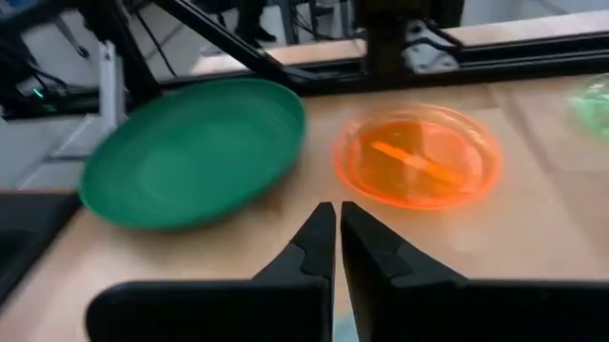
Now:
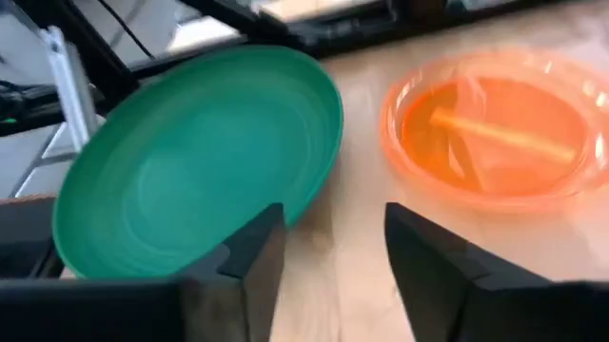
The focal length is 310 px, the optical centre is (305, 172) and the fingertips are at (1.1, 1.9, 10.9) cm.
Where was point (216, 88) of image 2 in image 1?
[220, 103]
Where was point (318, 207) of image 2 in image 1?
[275, 195]
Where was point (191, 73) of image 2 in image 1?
[202, 92]
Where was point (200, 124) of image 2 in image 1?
[203, 127]
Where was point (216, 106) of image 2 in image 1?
[217, 116]
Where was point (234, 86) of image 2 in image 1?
[233, 103]
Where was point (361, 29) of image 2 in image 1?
[337, 77]
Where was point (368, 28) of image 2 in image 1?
[342, 77]
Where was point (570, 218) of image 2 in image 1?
[447, 217]
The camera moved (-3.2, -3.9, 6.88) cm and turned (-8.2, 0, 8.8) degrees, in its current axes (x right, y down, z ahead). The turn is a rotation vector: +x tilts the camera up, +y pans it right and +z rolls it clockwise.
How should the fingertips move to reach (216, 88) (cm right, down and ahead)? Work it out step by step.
Same point in image 1: (220, 103)
Lens distortion: small
Corrected for the turn = (220, 103) rotated by (8.2, 0, -8.8) degrees = (203, 69)
Disparity in y = 69 - 88 = -19 px
Pixels from centre = 69 - 172 = -103 px
Depth = (focal length * move down - pixels from centre * move ahead) / disparity = (310 * (-3.9) - (-103) * 6.88) / (-19) = (-1209 - (-708.64)) / (-19) = -500.36 / (-19) = 26.3 cm
Right of the camera = (x - centre x) * depth / focal length = (216 - 305) * 26.3 / 310 = -7.6 cm
Down from the camera = (y - centre y) * depth / focal length = (88 - 172) * 26.3 / 310 = -7.1 cm
From the fingertips = (right, down, depth) - fingertips = (-7.6, -7.1, 26.3) - (1.1, 1.9, 10.9) = (-8.7, -9.0, 15.4) cm
Between the fingers? no
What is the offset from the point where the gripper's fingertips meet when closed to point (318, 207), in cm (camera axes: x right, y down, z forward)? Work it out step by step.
Same point in image 1: (275, 195)
Lens distortion: small
Corrected for the turn = (275, 195) rotated by (8.2, 0, -8.8) degrees = (276, 155)
Disparity in y = 155 - 207 = -52 px
Pixels from centre = 155 - 172 = -17 px
Depth = (focal length * move down - pixels from centre * move ahead) / disparity = (310 * (-3.9) - (-17) * 6.88) / (-52) = (-1209 - (-116.96)) / (-52) = -1092.04 / (-52) = 21.0 cm
Right of the camera = (x - centre x) * depth / focal length = (318 - 305) * 21.0 / 310 = 0.9 cm
Down from the camera = (y - centre y) * depth / focal length = (207 - 172) * 21.0 / 310 = 2.4 cm
From the fingertips = (right, down, depth) - fingertips = (0.9, 2.4, 21.0) - (1.1, 1.9, 10.9) = (-0.2, 0.5, 10.1) cm
Between the fingers? no
